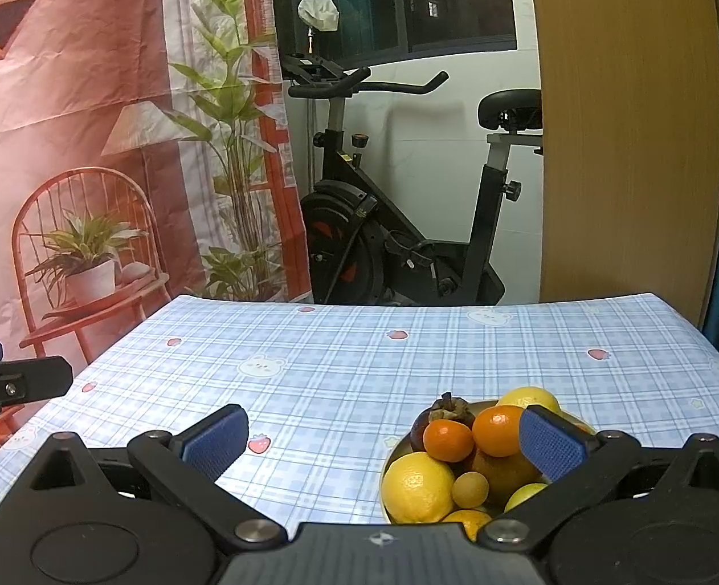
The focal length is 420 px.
1. Looking at this photo, would you say the surface at (465, 498) is nearer to the camera than the surface at (191, 479)? (yes/no)
no
2. Work out which of the surface at (286, 147) and the surface at (672, 121) is closer to the camera.
the surface at (672, 121)
3. Let me check the distance from the surface at (465, 498) to the surface at (396, 227).
1.09m
4. How far is the surface at (330, 207) from me, looking through this camera?
1.40m
5. What's the z-distance of the surface at (362, 291) from the camera?
1.48m
6. what depth is the surface at (396, 227) at
1.29m
